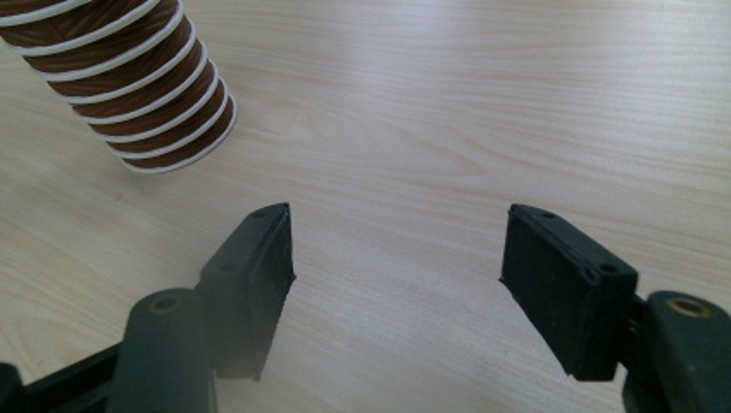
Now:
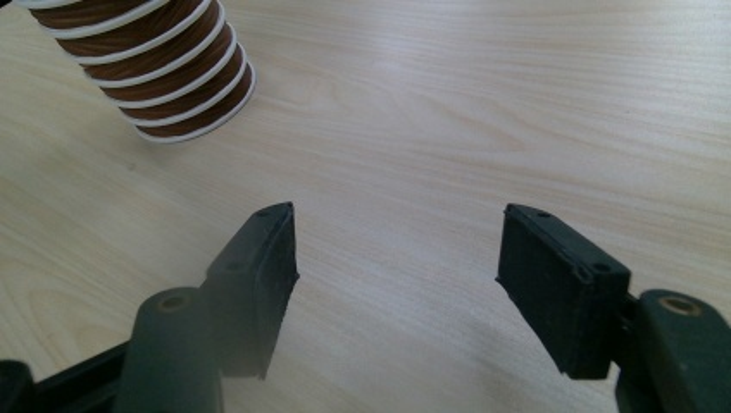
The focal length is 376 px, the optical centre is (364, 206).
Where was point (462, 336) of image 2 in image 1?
[429, 345]
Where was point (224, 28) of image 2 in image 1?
[207, 66]
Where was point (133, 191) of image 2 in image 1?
[120, 221]
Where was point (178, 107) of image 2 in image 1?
[163, 140]
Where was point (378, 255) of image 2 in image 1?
[352, 274]
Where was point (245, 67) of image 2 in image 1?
[227, 101]
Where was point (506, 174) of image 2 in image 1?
[466, 196]
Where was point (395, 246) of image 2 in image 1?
[368, 265]
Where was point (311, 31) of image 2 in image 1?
[288, 65]
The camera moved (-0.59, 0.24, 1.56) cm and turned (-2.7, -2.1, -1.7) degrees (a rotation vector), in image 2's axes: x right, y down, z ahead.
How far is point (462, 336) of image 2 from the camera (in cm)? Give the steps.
Match in image 1: (429, 345)
Lens distortion: small
Corrected for the turn = (429, 345) rotated by (2.7, 2.1, 1.7) degrees = (438, 328)
Disparity in x = 438 − 462 = -24 px
Pixels from centre = 438 − 364 = 74 px
Depth = (focal length × move right − pixels from centre × move ahead) / disparity = (376 × (-0.59) − 74 × 1.56) / (-24) = (-221.84 − 115.44) / (-24) = -337.28 / (-24) = 14.1 cm
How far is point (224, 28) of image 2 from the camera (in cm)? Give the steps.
Match in image 1: (207, 66)
Lens distortion: small
Corrected for the turn = (207, 66) rotated by (2.7, 2.1, 1.7) degrees = (225, 43)
Disparity in y = 43 − 28 = 15 px
Pixels from centre = 43 − 206 = -163 px
Depth = (focal length × move down − pixels from centre × move ahead) / disparity = (376 × 0.24 − (-163) × 1.56) / 15 = (90.24 − (-254.28)) / 15 = 344.52 / 15 = 23.0 cm
